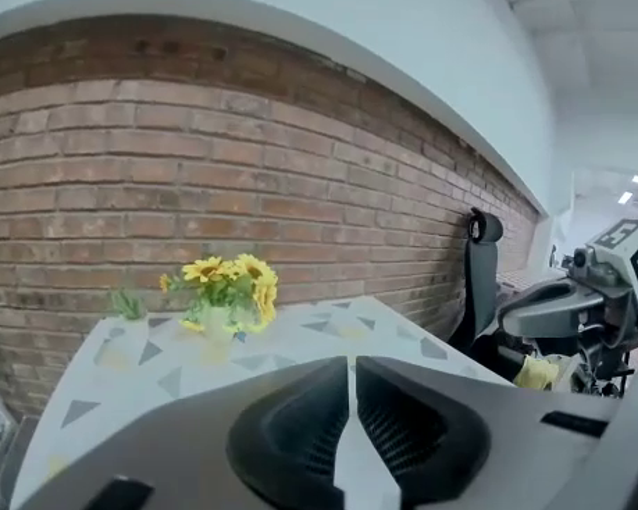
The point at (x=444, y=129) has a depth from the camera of 67.2 centimetres.
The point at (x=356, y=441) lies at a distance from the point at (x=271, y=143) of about 58.7 centimetres.
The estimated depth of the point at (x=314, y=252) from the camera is 58.6 centimetres.
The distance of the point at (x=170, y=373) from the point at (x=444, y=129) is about 109.7 centimetres.
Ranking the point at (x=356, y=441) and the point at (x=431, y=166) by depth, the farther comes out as the point at (x=431, y=166).
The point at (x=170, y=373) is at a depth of 29.5 centimetres.
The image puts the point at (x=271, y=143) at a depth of 46.4 centimetres.
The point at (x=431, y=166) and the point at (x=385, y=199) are 27.2 centimetres apart.
